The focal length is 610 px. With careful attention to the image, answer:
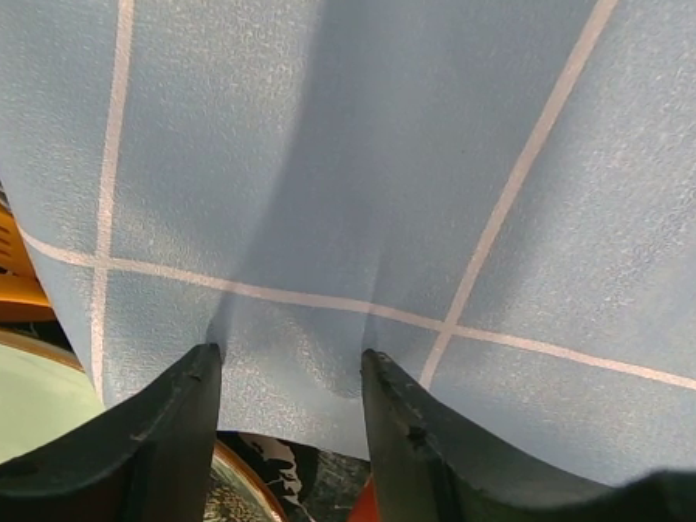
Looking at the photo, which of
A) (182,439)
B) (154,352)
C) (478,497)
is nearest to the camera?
(478,497)

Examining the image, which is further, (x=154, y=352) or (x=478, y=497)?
(x=154, y=352)

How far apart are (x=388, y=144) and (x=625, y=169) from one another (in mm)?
46

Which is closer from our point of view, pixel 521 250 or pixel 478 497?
pixel 478 497

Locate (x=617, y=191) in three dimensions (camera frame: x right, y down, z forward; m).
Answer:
(0.053, -0.014, 0.124)

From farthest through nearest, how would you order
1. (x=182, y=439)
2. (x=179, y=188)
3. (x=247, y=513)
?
(x=247, y=513) → (x=179, y=188) → (x=182, y=439)

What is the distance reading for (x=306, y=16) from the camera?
0.360 ft

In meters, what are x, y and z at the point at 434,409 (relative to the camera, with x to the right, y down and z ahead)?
(0.015, 0.026, 0.104)

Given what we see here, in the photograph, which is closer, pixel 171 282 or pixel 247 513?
pixel 171 282

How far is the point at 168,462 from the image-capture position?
9.3cm

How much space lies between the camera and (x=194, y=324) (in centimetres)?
14.6

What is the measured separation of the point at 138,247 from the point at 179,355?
31mm

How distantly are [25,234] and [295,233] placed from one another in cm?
6.4

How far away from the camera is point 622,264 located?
0.134 meters

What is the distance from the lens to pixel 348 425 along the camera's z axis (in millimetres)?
163

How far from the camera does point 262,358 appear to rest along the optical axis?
151 mm

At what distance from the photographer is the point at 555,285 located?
0.456 feet

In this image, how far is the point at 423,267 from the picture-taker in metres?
0.137

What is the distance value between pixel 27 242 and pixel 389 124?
0.089 m

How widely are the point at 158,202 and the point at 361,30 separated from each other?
5.6 centimetres

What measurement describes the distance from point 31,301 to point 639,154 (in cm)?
14.7

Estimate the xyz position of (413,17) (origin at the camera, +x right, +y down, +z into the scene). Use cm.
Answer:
(1.1, -4.2, 10.8)

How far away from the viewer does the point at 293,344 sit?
5.83 inches
